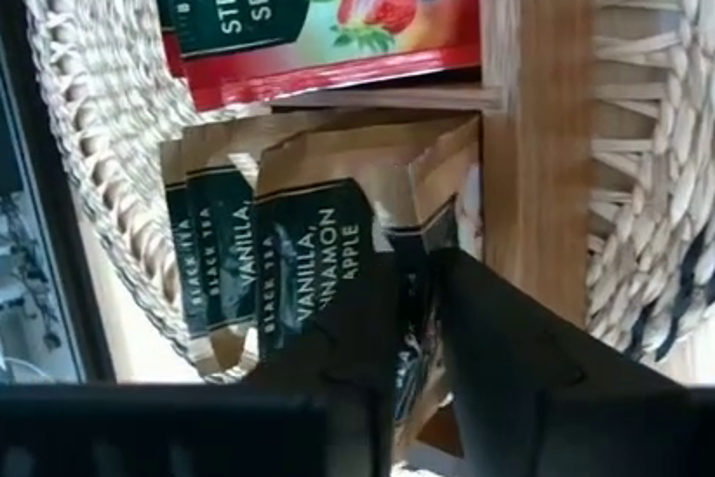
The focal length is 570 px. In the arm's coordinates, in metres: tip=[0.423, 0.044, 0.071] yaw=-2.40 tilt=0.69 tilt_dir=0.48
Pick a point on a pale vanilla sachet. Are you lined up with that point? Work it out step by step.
Pale vanilla sachet: pixel (315, 253)
Spot straight below the gripper: (478, 249)
Error right in the image ≈ -0.022 m
Error up in the image ≈ 0.003 m
Image right, in the arm's axes = (cos(yaw), sin(yaw)) = (cos(-2.40), sin(-2.40)) = (-0.737, -0.675)
Image up, in the arm's axes = (-sin(yaw), cos(yaw)) = (0.675, -0.737)
Move = error right × image right + error up × image up = -0.022 × (-0.737, -0.675) + 0.003 × (0.675, -0.737) = (0.018, 0.013) m
Target = tip + move = (0.423, 0.044) + (0.018, 0.013) = (0.441, 0.057) m
Length of the move = √(0.018² + 0.013²) = 0.022 m
Lined up (within 0.02 m)? 0.022 ≥ 0.02, so no
